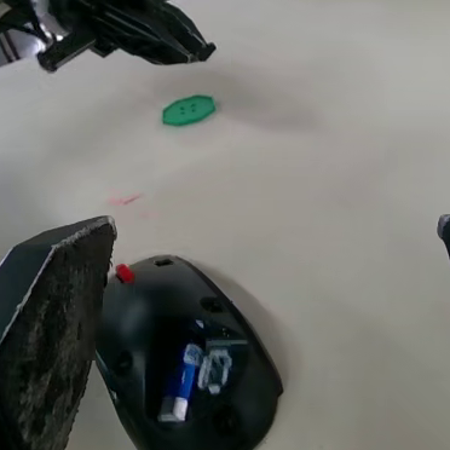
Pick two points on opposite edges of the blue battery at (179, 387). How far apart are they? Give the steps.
Real size ≈ 2.8 cm
Endpoints: (170, 421), (192, 343)
Size in the image = sqrt((192 - 170)^2 + (421 - 343)^2) = 81 px
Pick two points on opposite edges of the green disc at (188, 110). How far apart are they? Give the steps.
Real size ≈ 4.5 cm
Endpoints: (162, 117), (214, 104)
Size in the image = sqrt((214 - 162)^2 + (117 - 104)^2) = 54 px
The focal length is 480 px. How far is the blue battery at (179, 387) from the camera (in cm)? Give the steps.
Distance from the camera = focal length * real size / size in the image = 480 * 2.8 / 81 = 16.6 cm
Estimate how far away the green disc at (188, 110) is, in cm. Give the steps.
Distance from the camera = focal length * real size / size in the image = 480 * 4.5 / 54 = 40.0 cm
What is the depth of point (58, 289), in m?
0.073
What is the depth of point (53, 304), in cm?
7.1
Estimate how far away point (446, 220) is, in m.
0.100
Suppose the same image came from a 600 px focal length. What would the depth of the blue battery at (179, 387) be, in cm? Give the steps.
Distance from the camera = focal length * real size / size in the image = 600 * 2.8 / 81 = 20.7 cm
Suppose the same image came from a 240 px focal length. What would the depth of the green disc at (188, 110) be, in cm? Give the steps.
Distance from the camera = focal length * real size / size in the image = 240 * 4.5 / 54 = 20.0 cm
